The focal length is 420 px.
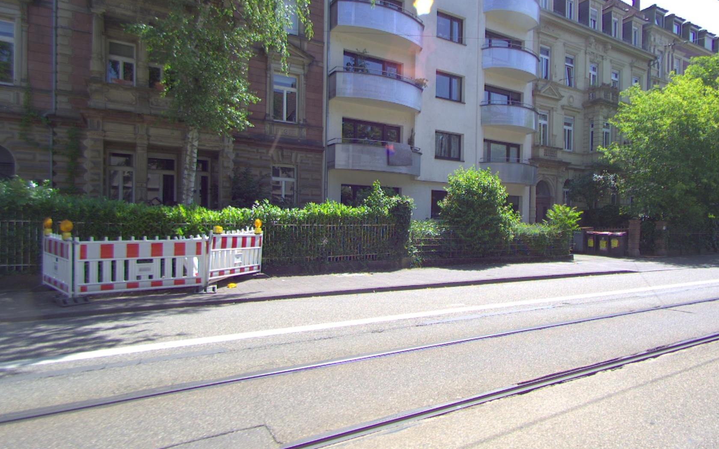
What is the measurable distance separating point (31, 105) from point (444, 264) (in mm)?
13616

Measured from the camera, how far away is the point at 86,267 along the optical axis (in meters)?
9.03

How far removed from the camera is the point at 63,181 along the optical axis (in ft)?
44.3

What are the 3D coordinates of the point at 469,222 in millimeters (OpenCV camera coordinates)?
(3780, -83, 14462)

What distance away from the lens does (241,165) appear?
16.1 metres

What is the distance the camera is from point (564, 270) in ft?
41.9

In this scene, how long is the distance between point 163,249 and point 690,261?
61.2 ft

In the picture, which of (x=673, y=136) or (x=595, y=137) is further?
(x=595, y=137)

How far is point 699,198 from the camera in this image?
21313mm

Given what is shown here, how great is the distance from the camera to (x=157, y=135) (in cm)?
1324

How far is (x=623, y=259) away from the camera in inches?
636

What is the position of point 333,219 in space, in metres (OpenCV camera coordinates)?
(-0.74, -0.13, 11.96)

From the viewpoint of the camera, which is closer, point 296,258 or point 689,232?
point 296,258

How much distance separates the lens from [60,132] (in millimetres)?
13419

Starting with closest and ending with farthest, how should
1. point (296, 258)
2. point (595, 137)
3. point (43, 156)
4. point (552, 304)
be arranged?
point (552, 304) < point (296, 258) < point (43, 156) < point (595, 137)

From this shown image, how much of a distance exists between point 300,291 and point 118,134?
8.33 m

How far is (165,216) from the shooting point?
9.89 m

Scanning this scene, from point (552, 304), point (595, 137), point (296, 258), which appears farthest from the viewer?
point (595, 137)

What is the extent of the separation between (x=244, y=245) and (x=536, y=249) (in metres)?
11.6

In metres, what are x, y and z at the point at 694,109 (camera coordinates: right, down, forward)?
(16.08, -5.33, 19.93)

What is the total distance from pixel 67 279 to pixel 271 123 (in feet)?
35.7

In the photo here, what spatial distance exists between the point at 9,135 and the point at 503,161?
66.5 ft

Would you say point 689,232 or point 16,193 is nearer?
point 16,193
